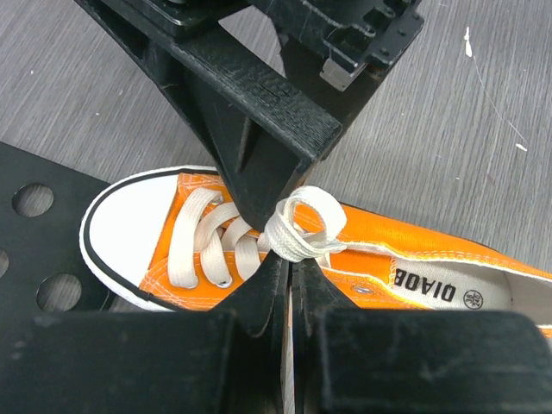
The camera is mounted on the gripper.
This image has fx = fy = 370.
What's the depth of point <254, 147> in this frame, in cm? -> 14.2 cm
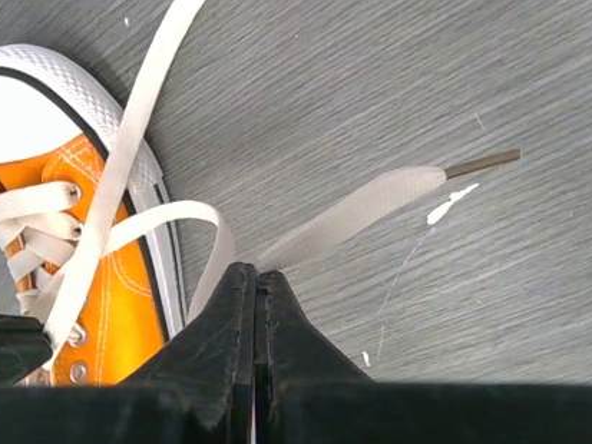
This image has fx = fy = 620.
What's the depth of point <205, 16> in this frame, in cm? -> 26.6 cm
